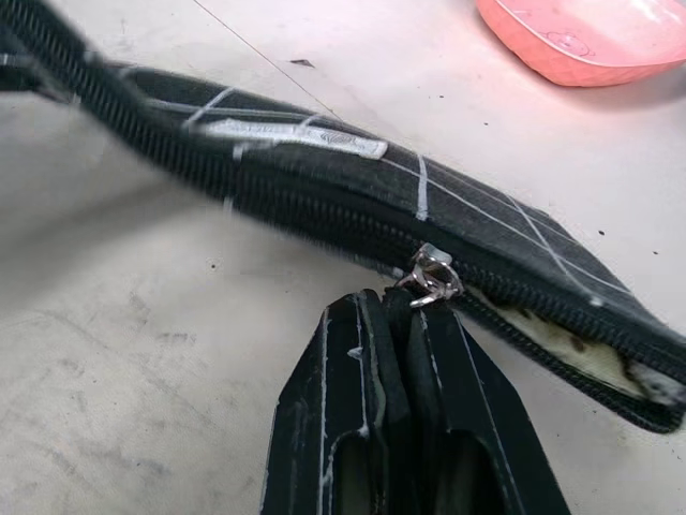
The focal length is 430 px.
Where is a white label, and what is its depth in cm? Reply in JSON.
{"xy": [323, 134], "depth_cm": 9.8}
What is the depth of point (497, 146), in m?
0.233
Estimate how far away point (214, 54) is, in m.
0.245
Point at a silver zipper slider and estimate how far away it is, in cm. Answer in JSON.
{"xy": [434, 274], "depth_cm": 8.4}
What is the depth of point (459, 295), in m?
0.086
